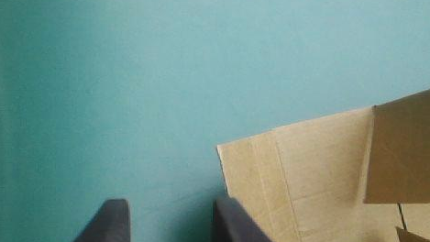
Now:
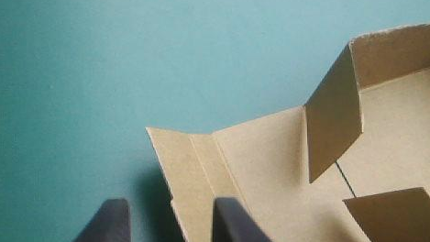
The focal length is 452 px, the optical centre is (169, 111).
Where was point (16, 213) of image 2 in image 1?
[53, 211]
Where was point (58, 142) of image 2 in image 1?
[94, 145]
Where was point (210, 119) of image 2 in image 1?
[241, 133]
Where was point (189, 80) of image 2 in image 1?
[221, 94]
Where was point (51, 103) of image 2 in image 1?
[90, 107]
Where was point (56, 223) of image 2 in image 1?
hidden
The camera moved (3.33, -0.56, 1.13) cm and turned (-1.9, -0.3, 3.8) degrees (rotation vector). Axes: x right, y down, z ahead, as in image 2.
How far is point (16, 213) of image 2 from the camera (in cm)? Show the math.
Match in image 1: (53, 211)
Lens distortion: small
Corrected for the turn = (53, 211) rotated by (1.9, 0.3, -3.8) degrees = (63, 203)
Parallax in x = 63 - 16 = 47 px
Pixels from centre = 63 - 169 = -106 px
Depth = (focal length * move right - pixels from centre * move ahead) / parallax = (452 * 3.33 - (-106) * 1.13) / 47 = (1505.16 - (-119.78)) / 47 = 1624.94 / 47 = 34.6 cm
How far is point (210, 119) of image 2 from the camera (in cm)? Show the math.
Match in image 1: (241, 133)
Lens distortion: small
Corrected for the turn = (241, 133) rotated by (1.9, 0.3, -3.8) degrees = (244, 113)
Parallax in x = 244 - 210 = 34 px
Pixels from centre = 244 - 169 = 75 px
Depth = (focal length * move right - pixels from centre * move ahead) / parallax = (452 * 3.33 - 75 * 1.13) / 34 = (1505.16 - 84.75) / 34 = 1420.41 / 34 = 41.8 cm
